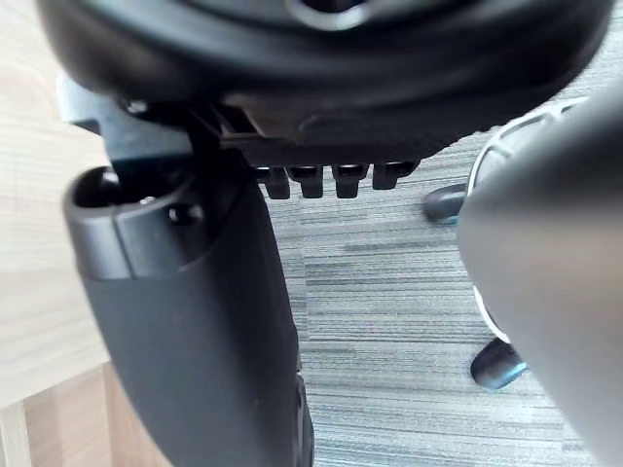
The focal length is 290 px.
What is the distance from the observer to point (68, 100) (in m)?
0.047

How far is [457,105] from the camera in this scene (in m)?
0.048

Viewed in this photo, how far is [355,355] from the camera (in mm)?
616

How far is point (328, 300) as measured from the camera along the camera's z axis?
62.4 centimetres

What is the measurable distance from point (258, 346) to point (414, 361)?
0.612m

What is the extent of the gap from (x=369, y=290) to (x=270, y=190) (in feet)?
1.735

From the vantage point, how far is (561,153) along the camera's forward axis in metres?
0.106

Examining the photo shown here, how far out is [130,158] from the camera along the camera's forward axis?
5.2 centimetres

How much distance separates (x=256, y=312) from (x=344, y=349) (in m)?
0.605

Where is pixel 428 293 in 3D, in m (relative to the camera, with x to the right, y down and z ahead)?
(0.219, 0.111, 0.582)

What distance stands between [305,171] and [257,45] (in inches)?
2.45

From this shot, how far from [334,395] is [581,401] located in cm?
59.9

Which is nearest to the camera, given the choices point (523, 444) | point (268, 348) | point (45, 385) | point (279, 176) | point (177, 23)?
point (177, 23)

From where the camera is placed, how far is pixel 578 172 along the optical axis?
3.76 inches

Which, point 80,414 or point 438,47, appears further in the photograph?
point 80,414

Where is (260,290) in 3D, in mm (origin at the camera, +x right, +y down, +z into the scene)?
(-13, 12, 64)

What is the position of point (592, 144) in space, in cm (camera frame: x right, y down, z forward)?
(8.9, -3.0, 9.4)

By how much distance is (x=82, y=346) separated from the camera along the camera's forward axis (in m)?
0.286

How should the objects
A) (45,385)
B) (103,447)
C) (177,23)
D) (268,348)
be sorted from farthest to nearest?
1. (103,447)
2. (45,385)
3. (268,348)
4. (177,23)

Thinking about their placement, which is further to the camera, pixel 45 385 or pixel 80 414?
pixel 80 414

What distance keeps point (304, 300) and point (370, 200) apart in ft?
0.831

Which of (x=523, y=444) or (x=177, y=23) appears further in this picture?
(x=523, y=444)

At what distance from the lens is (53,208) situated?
0.277 m
